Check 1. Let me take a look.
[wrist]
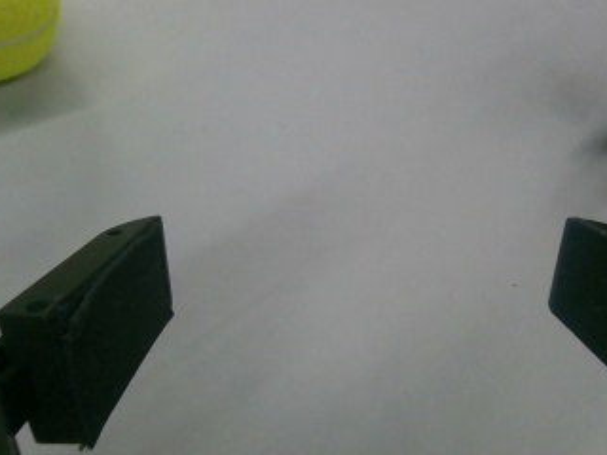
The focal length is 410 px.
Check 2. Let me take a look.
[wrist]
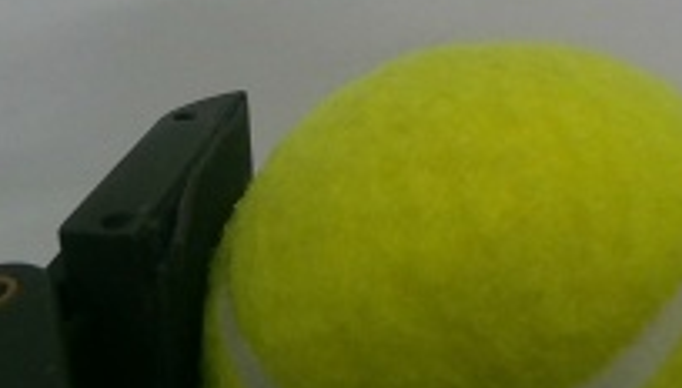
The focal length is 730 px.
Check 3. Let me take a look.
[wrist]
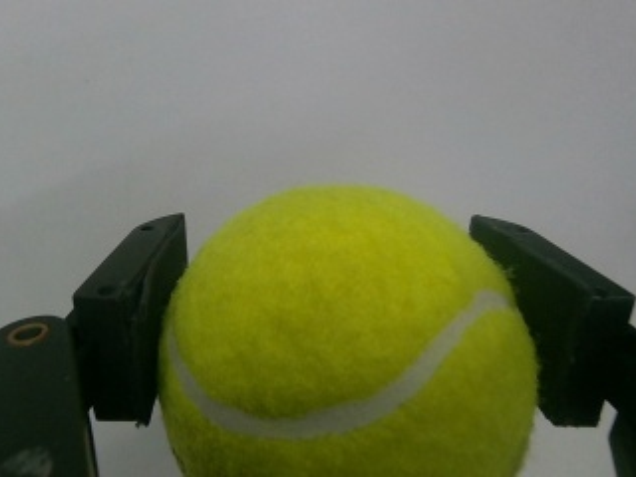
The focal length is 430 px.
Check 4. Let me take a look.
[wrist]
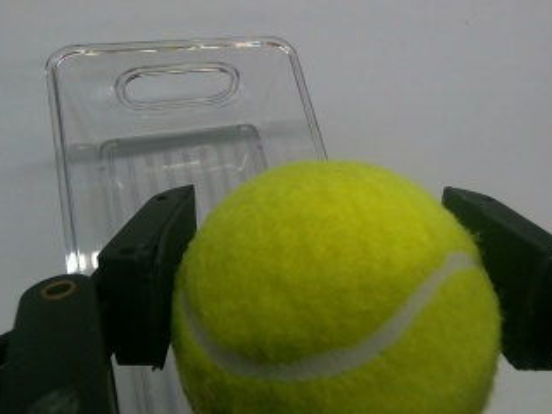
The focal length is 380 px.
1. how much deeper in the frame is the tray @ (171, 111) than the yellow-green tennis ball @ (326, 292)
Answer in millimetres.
Approximately 166 mm.
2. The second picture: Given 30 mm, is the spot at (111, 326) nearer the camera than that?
Nope
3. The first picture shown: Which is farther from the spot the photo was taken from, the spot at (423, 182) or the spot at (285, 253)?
The spot at (423, 182) is more distant.
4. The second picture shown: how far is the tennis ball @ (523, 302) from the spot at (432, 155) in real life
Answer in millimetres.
Best guess: 16 mm.
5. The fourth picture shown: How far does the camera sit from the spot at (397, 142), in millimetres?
I'd say 257 mm.
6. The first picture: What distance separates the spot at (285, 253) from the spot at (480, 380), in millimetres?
approx 102 mm
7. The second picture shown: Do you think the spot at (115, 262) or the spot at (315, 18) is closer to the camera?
The spot at (115, 262), by the look of it.
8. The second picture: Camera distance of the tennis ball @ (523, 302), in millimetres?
I'd estimate 62 mm.
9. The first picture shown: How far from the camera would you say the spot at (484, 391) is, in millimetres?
It's about 175 mm away.
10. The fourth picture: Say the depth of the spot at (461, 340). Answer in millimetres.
63 mm.
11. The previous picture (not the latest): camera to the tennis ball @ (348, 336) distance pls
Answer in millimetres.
It's about 62 mm away.
